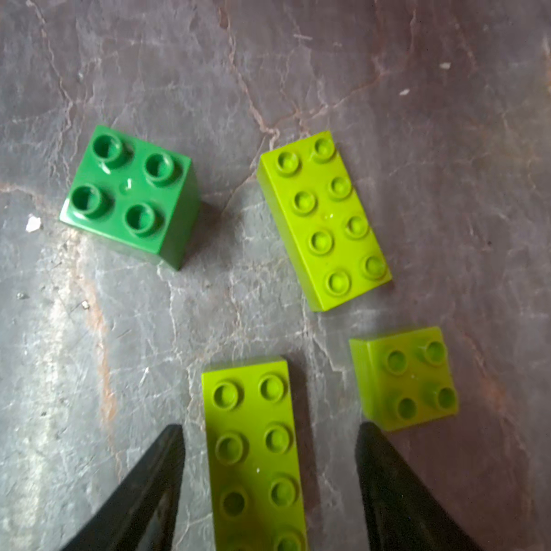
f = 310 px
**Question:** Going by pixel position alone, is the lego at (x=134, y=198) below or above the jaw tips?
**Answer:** above

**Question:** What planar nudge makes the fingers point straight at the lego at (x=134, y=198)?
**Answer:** 42 mm to the left; 63 mm up

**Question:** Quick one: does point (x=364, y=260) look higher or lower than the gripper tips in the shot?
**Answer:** higher

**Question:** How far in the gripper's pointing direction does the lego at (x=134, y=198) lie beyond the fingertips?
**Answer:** 32 mm

